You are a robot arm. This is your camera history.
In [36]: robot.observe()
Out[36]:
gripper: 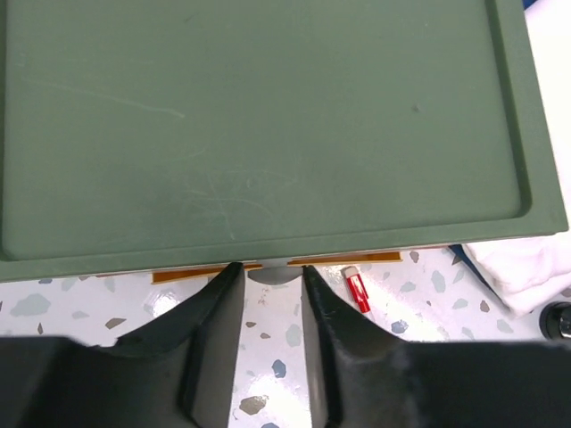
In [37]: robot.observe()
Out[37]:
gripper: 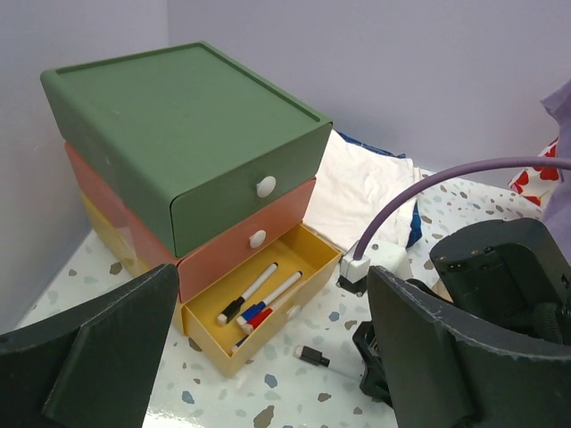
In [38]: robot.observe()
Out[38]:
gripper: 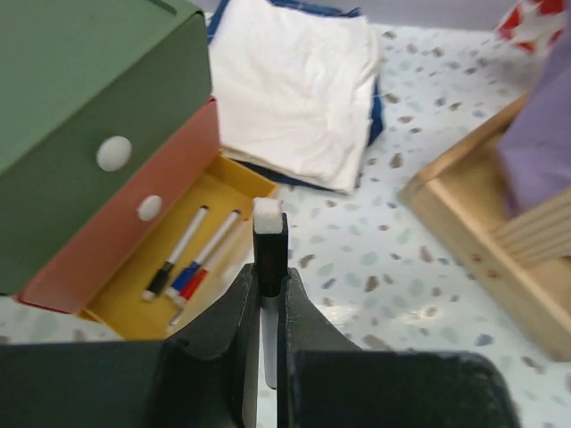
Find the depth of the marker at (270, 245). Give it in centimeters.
It's 12.0 centimeters away.
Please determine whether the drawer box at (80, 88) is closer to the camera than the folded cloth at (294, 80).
yes
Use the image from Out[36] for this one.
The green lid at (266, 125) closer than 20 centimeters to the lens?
yes
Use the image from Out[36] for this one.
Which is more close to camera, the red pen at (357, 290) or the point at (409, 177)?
Pretty sure it's the point at (409, 177).
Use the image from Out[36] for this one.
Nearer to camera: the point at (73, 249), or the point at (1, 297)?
The point at (73, 249) is in front.
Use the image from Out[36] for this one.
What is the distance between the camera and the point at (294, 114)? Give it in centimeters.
10.9 centimeters.
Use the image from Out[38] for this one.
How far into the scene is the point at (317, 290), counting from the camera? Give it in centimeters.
I'd say 36.2 centimeters.
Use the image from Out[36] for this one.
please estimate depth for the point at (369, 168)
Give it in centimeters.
About 10.6 centimeters from the camera.
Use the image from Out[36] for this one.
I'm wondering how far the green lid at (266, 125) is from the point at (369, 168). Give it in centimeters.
About 3.4 centimeters.
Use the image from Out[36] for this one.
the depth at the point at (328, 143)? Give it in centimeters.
The depth is 10.7 centimeters.
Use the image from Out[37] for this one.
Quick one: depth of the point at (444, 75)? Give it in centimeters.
That's 60.7 centimeters.
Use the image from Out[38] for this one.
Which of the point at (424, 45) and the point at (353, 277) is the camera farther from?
The point at (424, 45) is the farther one.
